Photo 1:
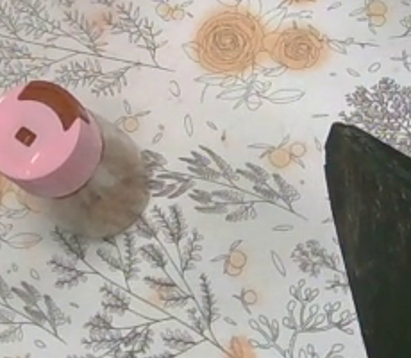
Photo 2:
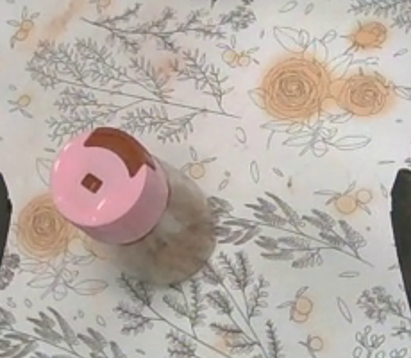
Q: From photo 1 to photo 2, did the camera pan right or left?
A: left
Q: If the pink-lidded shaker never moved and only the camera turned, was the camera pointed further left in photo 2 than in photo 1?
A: yes
